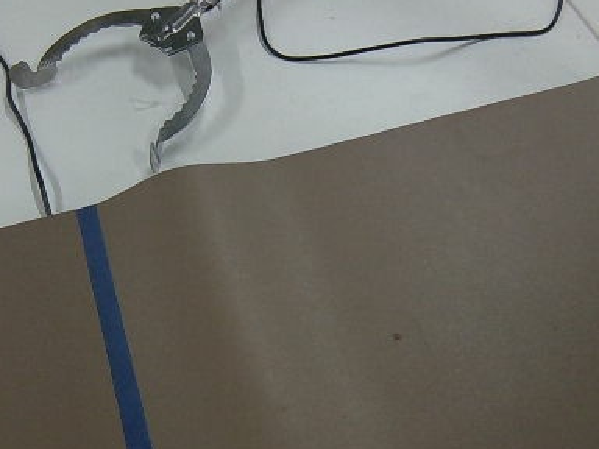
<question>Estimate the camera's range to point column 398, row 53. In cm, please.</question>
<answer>around 59.0 centimetres</answer>
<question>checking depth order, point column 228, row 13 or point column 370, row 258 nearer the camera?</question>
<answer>point column 370, row 258</answer>
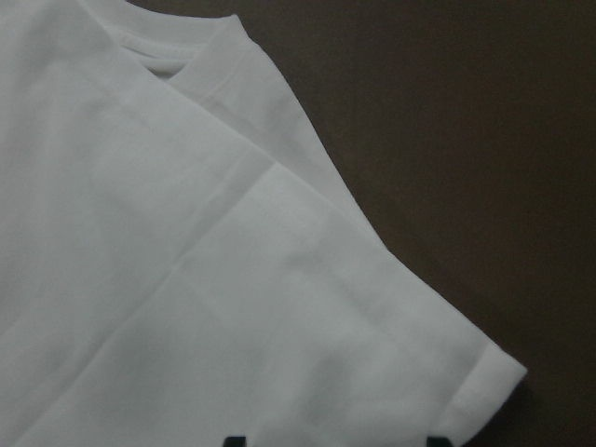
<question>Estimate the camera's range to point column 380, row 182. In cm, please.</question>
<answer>around 18.5 centimetres</answer>
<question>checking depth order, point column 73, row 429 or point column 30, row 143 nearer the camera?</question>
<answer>point column 73, row 429</answer>
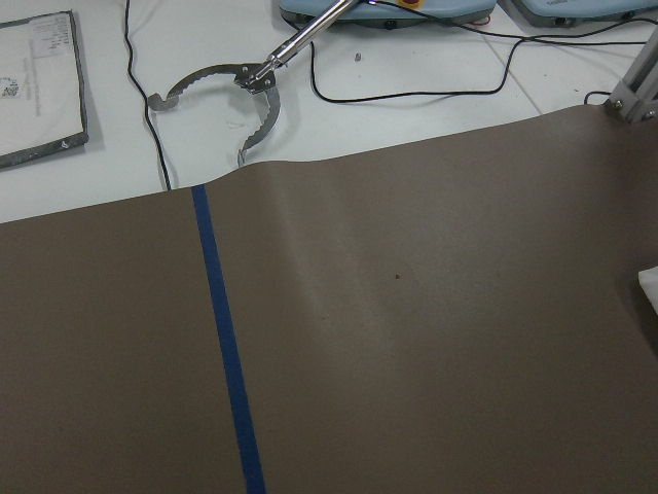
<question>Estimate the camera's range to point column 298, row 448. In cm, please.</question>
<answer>around 27.1 centimetres</answer>
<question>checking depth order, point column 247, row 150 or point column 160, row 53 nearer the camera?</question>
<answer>point column 247, row 150</answer>
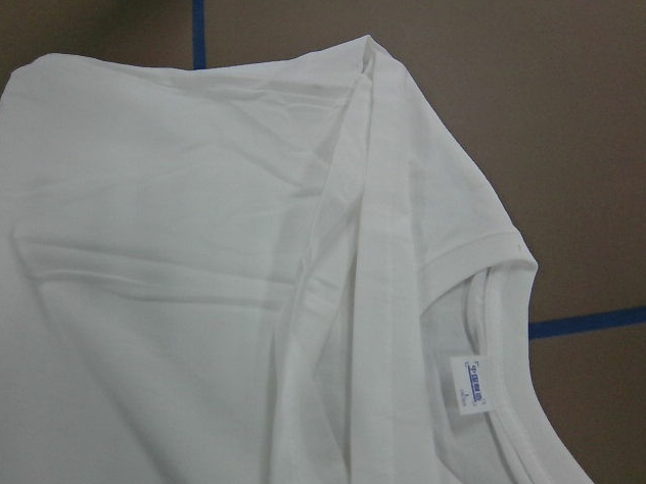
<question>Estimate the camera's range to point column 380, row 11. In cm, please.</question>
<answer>around 41.1 centimetres</answer>
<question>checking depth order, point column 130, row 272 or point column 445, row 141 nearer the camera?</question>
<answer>point column 130, row 272</answer>
